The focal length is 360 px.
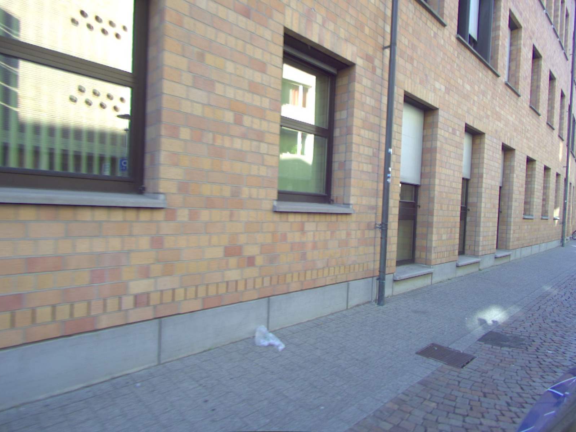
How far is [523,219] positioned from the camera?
1253 cm

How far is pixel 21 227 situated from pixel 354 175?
4.19 m

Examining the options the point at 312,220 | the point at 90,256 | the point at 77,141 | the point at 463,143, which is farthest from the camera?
the point at 463,143

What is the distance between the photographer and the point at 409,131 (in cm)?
713

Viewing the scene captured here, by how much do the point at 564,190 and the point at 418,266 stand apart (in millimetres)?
15872

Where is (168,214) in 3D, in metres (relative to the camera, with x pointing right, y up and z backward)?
(-1.12, 0.02, -3.28)

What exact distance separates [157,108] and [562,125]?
21221 millimetres

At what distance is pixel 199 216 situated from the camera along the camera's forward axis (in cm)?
353

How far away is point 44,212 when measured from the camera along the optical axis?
8.45 ft

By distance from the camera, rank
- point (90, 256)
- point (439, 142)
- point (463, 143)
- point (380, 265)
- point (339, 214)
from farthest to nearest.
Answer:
point (463, 143), point (439, 142), point (380, 265), point (339, 214), point (90, 256)

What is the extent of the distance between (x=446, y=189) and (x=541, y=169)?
888 cm

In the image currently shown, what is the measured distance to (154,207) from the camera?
317 centimetres

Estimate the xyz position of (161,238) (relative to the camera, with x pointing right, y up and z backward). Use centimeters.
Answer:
(-117, -20, -325)

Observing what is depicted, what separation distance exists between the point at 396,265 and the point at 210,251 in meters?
4.59

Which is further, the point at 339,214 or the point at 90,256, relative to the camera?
the point at 339,214

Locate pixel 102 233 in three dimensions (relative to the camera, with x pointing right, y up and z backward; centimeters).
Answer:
(-154, -14, -290)

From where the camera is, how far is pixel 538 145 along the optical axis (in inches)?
531

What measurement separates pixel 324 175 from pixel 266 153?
5.70ft

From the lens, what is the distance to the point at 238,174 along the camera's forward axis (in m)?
3.85

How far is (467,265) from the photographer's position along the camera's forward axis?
29.3ft

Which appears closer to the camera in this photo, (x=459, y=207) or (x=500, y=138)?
(x=459, y=207)

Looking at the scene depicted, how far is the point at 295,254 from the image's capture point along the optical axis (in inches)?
178

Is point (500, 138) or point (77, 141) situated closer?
point (77, 141)
